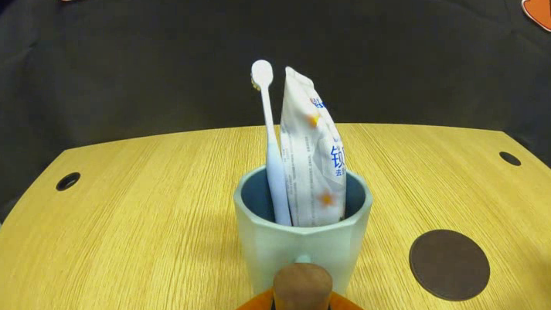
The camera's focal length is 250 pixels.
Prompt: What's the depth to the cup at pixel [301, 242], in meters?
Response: 0.112 meters

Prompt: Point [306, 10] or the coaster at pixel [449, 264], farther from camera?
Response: point [306, 10]

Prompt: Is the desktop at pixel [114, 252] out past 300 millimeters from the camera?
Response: no

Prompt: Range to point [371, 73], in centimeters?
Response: 41.0 centimeters

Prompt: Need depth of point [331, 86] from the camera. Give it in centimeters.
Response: 43.0 centimeters

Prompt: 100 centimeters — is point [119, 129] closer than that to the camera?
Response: yes

